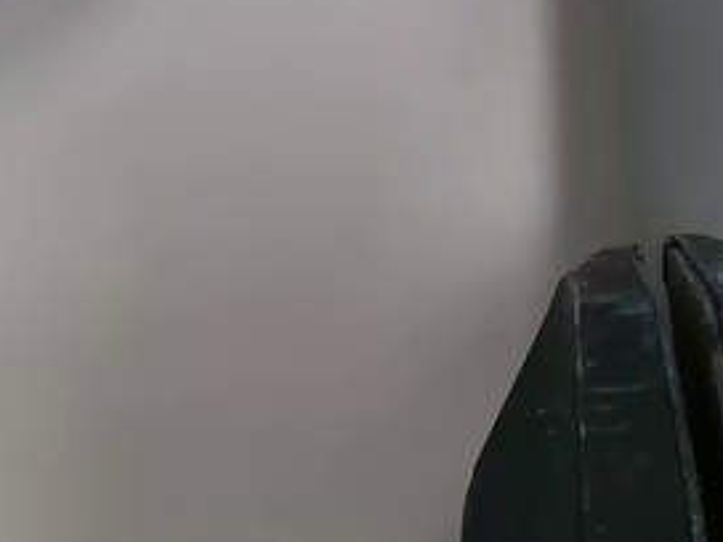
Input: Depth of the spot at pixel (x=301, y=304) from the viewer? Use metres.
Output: 0.142 metres.
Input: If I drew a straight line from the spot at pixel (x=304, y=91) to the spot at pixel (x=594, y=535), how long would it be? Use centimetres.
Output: 9.8 centimetres.
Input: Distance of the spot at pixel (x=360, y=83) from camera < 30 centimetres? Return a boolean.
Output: True
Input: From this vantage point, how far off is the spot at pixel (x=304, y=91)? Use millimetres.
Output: 149 millimetres.
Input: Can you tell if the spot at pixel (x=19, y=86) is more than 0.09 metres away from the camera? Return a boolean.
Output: True
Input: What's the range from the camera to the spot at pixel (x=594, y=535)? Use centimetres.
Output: 6.2 centimetres.
